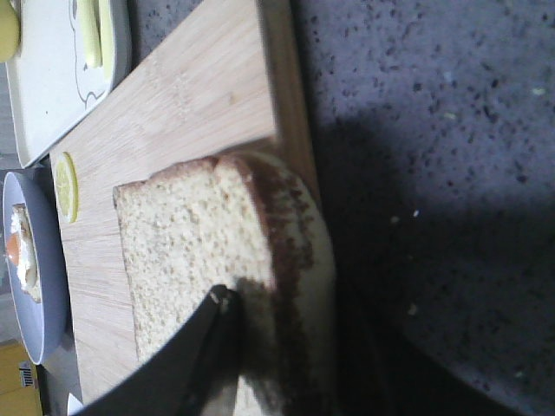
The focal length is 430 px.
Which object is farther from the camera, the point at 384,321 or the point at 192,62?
the point at 192,62

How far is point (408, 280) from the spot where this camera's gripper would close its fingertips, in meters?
0.040

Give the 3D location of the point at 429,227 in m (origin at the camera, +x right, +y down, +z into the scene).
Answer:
(0.045, 0.008, 0.123)

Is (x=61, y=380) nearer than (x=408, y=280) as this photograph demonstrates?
No

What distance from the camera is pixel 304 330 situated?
0.099m

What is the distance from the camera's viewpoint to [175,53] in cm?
19.6

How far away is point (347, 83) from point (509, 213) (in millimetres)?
65

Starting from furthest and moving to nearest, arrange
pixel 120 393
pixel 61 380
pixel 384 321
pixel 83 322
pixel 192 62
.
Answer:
pixel 61 380
pixel 83 322
pixel 192 62
pixel 384 321
pixel 120 393

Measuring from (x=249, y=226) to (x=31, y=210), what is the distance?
0.403 metres

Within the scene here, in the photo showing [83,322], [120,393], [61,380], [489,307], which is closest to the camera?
[120,393]

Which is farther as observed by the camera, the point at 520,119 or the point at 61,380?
the point at 61,380

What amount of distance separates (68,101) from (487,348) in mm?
380

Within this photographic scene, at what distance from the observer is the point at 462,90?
0.372 feet

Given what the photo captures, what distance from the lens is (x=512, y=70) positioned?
0.341ft

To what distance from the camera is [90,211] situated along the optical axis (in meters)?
0.315

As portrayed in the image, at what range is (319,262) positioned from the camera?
0.104 m

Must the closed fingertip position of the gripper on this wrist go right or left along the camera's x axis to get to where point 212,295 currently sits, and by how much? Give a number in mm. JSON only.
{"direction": "left", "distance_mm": 18}

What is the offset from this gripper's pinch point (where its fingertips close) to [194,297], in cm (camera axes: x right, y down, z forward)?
(-3.0, 0.2, 2.7)

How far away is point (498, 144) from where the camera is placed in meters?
0.108

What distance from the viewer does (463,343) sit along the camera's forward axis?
118 mm

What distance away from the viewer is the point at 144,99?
22.7 centimetres

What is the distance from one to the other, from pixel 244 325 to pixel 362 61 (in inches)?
3.48

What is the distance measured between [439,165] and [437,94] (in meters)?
0.020

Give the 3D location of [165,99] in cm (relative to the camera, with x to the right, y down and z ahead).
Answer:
(-5.3, -4.8, 20.9)

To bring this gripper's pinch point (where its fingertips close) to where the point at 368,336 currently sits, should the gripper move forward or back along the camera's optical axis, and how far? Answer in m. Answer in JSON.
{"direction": "back", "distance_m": 0.033}

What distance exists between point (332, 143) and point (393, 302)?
5.7cm

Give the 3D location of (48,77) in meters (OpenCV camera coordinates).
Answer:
(-0.225, -0.120, 0.428)
